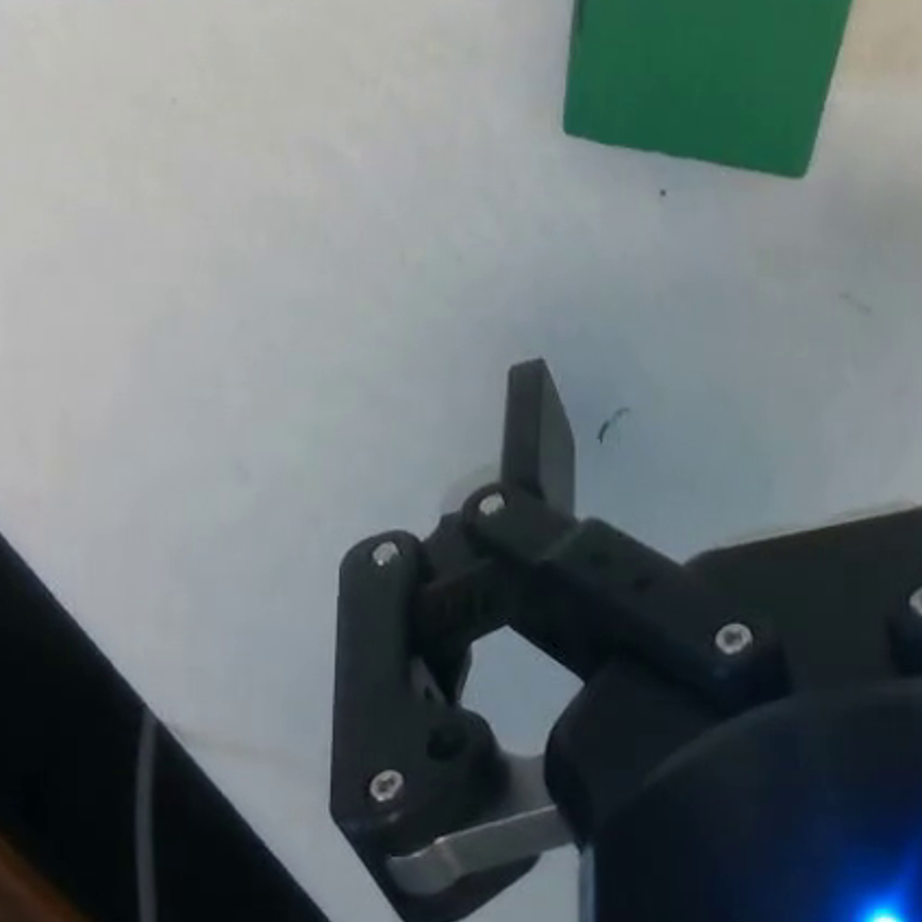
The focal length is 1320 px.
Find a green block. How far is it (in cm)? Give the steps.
Pixel: (707, 66)
Edges: (573, 46), (830, 73)
Size in pixels = sqrt((830 - 573)**2 + (73 - 46)**2) = 258 px
Actual size ~ 4.7 cm
Distance = focal length * actual size / size in pixels = 1320 * 4.7 / 258 = 24.0 cm
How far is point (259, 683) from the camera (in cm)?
49.5
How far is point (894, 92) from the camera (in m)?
0.293
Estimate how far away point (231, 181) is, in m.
0.339
